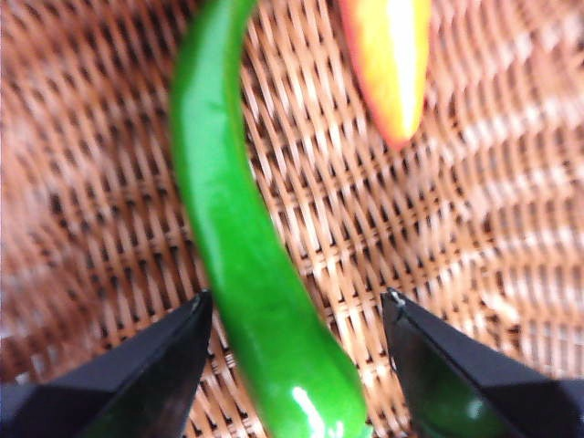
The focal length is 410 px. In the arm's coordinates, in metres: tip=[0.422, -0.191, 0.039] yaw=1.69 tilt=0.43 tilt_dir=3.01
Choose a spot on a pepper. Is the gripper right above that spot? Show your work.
Pepper: at (301, 378)
Going straight down, the gripper lands at: (298, 303)
Gap right in the picture ~ -0.002 m
Gap up in the picture ~ -0.017 m
Picture right, in the arm's axes = (cos(yaw), sin(yaw)) = (cos(1.69), sin(1.69)) = (-0.119, 0.993)
Picture up, in the arm's axes = (-sin(yaw), cos(yaw)) = (-0.993, -0.119)
Move = gap right * picture right + gap up * picture up = -0.002 * (-0.119, 0.993) + (-0.017) * (-0.993, -0.119) = (0.017, 0.000) m
Target = tip + move = (0.422, -0.191) + (0.017, 0.000) = (0.439, -0.191) m
Distance to move = sqrt(0.017**2 + 0.000**2) = 0.017 m
Lined up (within 0.02 m)? 0.017 < 0.02, so yes
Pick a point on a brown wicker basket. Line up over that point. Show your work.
Brown wicker basket: at (465, 219)
Going straight down, the gripper lands at: (298, 303)
Gap right in the picture ~ 0.064 m
Gap up in the picture ~ 0.028 m
Picture right, in the arm's axes = (cos(yaw), sin(yaw)) = (cos(1.69), sin(1.69)) = (-0.119, 0.993)
Picture up, in the arm's axes = (-sin(yaw), cos(yaw)) = (-0.993, -0.119)
Move = gap right * picture right + gap up * picture up = 0.064 * (-0.119, 0.993) + 0.028 * (-0.993, -0.119) = (-0.035, 0.060) m
Target = tip + move = (0.422, -0.191) + (-0.035, 0.060) = (0.387, -0.131) m
Distance to move = sqrt((-0.035)**2 + 0.060**2) = 0.069 m
Lined up before the move (within 0.02 m)? 0.069 >= 0.02, so no
